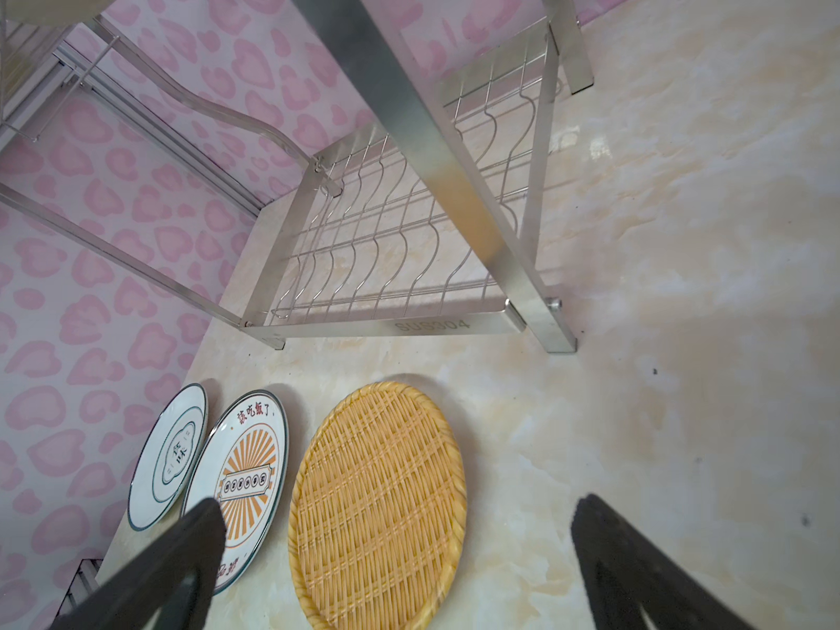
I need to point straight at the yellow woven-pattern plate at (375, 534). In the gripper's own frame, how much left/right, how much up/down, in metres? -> Left by 0.016 m, down by 0.177 m.
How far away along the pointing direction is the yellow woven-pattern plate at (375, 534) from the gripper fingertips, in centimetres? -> About 11.3 cm.
